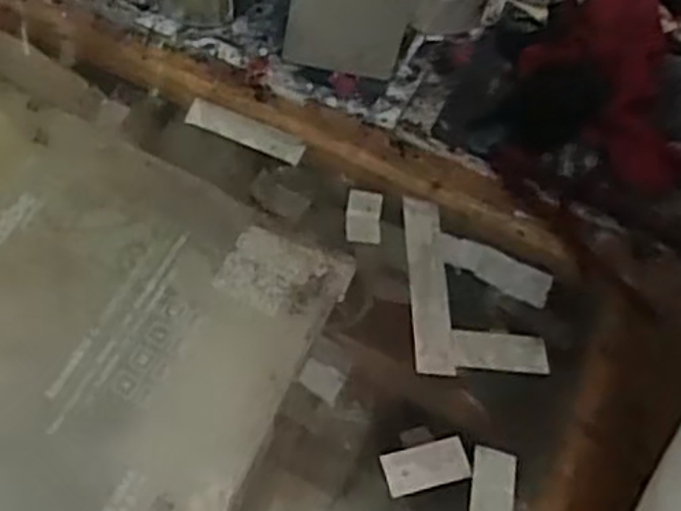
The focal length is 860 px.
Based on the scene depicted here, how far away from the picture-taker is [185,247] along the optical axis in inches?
24.71

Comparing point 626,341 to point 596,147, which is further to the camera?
point 596,147

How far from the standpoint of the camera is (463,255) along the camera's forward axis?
0.67 meters

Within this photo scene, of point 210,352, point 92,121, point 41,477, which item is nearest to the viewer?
point 41,477

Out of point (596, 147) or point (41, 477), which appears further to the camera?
point (596, 147)

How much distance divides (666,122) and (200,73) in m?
0.37

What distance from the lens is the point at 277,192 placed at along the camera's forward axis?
2.181ft

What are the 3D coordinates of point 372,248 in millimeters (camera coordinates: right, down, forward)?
(20, -7, 662)

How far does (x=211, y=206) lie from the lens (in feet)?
2.12

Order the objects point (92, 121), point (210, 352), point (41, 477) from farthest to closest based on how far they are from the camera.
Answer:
point (92, 121)
point (210, 352)
point (41, 477)

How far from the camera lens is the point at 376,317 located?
24.93 inches

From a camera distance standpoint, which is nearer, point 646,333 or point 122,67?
point 646,333

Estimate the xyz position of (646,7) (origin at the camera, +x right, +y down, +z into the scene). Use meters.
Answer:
(0.249, -0.211, 0.765)

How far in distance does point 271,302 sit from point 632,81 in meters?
0.34

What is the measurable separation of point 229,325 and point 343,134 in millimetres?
192

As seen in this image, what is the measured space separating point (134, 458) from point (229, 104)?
29.8 centimetres

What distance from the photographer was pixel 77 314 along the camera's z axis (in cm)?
59.3

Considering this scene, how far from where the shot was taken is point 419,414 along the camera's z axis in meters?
0.61

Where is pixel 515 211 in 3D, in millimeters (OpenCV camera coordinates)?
(128, -36, 692)

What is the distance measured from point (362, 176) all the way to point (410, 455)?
0.22 metres

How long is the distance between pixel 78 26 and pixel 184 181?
19.3 cm

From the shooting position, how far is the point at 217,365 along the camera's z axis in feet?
1.94

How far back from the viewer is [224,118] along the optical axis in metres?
0.69
